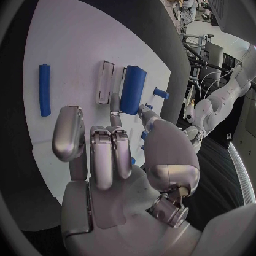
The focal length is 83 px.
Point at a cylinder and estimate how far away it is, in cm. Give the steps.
Pixel: (133, 90)
Endpoints: (122, 88), (142, 92)
Apparent size = sqrt((142 - 122)**2 + (92 - 88)**2) = 20 px
True size ~ 2.9 cm
Distance = focal length * true size / apparent size = 83 * 2.9 / 20 = 12.0 cm
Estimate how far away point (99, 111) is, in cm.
14.3
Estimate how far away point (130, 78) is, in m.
0.11
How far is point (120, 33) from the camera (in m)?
0.12
